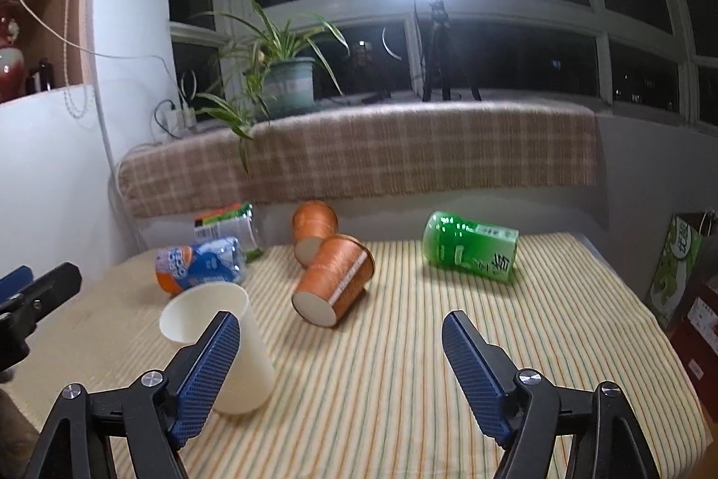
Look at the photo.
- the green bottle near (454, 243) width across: 6.0 centimeters
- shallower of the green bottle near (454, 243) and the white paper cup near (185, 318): the white paper cup
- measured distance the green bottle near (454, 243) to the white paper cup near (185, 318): 29.9 centimeters
